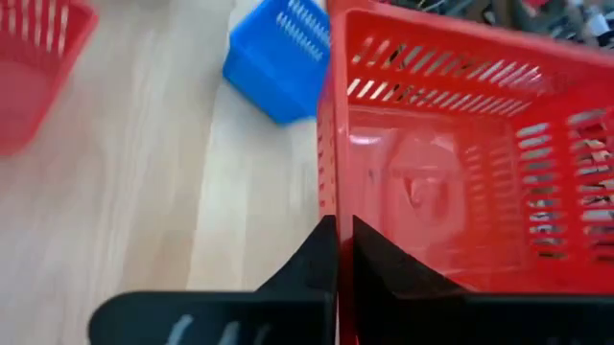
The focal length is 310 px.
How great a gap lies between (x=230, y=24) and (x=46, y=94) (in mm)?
228

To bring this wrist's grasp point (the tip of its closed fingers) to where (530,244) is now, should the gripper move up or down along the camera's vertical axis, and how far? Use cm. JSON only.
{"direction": "down", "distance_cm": 2.4}

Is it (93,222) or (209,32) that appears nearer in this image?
(93,222)

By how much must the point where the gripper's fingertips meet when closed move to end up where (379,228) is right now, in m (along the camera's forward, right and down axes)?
(0.056, 0.027, 0.010)

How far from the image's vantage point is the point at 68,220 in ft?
0.68

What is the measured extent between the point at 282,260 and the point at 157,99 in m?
0.19

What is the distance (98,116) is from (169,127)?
53 mm

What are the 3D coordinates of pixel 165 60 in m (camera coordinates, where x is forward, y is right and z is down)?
(0.290, -0.135, -0.108)

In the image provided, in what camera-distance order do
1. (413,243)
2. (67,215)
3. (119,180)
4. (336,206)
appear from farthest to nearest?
1. (119,180)
2. (67,215)
3. (413,243)
4. (336,206)

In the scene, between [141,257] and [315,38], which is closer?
[141,257]

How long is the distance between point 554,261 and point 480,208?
1.98 inches

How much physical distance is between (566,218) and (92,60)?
1.153 ft

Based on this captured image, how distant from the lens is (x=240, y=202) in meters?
0.29

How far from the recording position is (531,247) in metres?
0.19

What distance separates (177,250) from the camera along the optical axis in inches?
9.67

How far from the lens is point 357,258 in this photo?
0.08 meters

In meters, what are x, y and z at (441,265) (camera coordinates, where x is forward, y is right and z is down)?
(0.173, 0.075, 0.051)

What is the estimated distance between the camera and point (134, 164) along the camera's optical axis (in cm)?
24.6

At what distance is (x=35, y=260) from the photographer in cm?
19.3

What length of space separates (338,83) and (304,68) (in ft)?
1.10

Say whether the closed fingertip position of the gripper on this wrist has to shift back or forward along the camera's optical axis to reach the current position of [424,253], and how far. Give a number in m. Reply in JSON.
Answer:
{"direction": "forward", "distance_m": 0.062}

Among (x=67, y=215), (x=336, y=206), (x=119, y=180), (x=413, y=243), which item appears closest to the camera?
(x=336, y=206)

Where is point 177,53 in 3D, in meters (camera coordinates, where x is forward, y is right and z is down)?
(0.301, -0.128, -0.120)

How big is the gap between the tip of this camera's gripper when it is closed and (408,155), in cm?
8.5

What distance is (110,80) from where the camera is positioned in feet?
0.83

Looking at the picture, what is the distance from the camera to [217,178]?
0.939ft

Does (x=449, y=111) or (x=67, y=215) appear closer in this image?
(x=449, y=111)
